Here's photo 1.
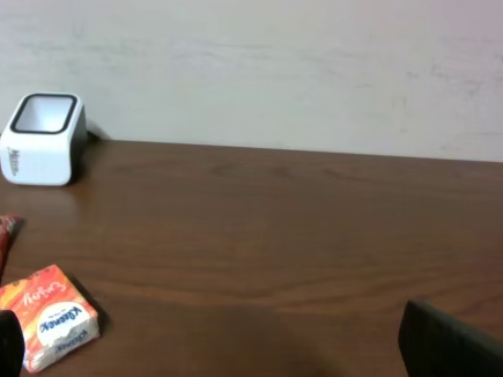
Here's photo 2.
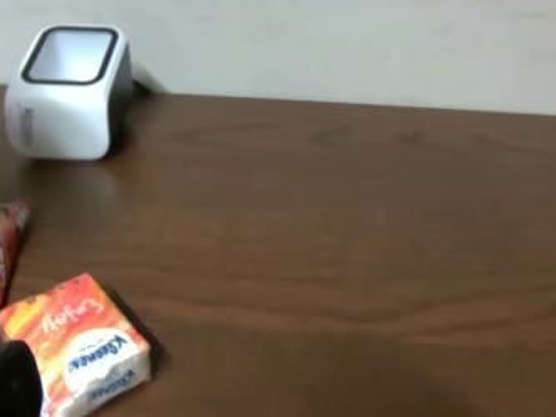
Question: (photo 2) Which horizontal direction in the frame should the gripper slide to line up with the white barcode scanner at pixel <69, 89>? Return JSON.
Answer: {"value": "left"}

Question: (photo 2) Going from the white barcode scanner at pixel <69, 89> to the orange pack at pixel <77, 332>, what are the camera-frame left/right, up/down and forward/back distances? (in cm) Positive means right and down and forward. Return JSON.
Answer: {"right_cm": 8.4, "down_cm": 15.4, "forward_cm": -18.7}

